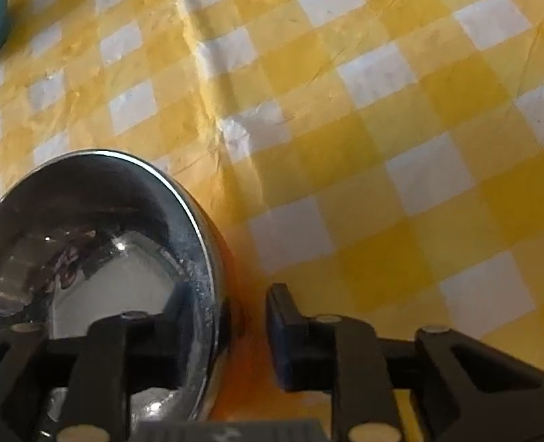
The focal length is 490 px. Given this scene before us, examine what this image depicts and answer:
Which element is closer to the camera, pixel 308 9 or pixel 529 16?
pixel 529 16

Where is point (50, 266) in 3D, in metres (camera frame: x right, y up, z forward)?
(-0.084, -0.019, 0.178)

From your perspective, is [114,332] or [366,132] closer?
[114,332]

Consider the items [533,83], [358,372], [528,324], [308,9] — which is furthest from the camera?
[308,9]

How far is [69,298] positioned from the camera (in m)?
0.177

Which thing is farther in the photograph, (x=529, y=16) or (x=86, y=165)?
(x=529, y=16)

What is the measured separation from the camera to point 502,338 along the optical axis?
16.0 cm

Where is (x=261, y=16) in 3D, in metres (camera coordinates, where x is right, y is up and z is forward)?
(-0.004, 0.107, 0.246)

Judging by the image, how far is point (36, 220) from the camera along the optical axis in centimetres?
17.1

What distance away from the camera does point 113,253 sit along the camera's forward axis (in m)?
0.176

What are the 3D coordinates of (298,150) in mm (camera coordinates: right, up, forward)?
(12, 30, 213)

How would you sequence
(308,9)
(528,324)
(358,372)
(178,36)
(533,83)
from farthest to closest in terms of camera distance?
(178,36)
(308,9)
(533,83)
(528,324)
(358,372)

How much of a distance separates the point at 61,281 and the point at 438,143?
0.519 feet

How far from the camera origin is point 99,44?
11.37 inches

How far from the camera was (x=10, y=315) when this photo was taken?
0.555 feet

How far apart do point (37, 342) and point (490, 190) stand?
16.2cm

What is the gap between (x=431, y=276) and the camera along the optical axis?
0.177 metres

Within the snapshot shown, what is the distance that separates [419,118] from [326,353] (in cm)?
13.4

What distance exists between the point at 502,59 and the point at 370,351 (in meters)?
0.161

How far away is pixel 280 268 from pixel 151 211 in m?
0.060

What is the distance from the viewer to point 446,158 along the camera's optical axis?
0.188 m

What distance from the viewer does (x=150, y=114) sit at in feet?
0.828
